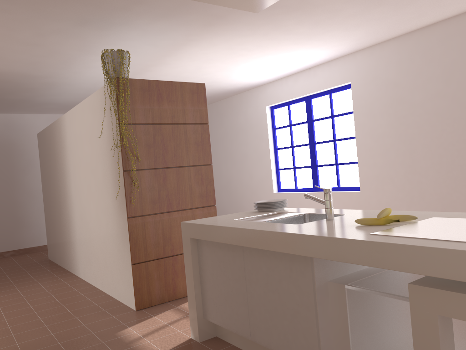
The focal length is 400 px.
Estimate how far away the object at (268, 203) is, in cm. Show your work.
Endpoints: (253, 202), (287, 202)
Real size ≈ 24.9 cm
Size in the image = 287 - 253 = 34 px
Distance = focal length × real size / size in the image = 400 × 24.9 / 34 = 292.9 cm
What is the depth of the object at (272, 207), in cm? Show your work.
Endpoints: (253, 206), (286, 206)
Real size ≈ 24.4 cm
Size in the image = 286 - 253 = 33 px
Distance = focal length × real size / size in the image = 400 × 24.4 / 33 = 295.8 cm
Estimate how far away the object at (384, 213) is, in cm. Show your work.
Endpoints: (376, 216), (391, 210)
Real size ≈ 7.8 cm
Size in the image = √((391 - 376)² + (216 - 210)²) = 16 px
Distance = focal length × real size / size in the image = 400 × 7.8 / 16 = 195.0 cm
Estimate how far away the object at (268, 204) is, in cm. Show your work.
Endpoints: (253, 205), (287, 203)
Real size ≈ 24.9 cm
Size in the image = √((287 - 253)² + (205 - 203)²) = 34 px
Distance = focal length × real size / size in the image = 400 × 24.9 / 34 = 292.9 cm
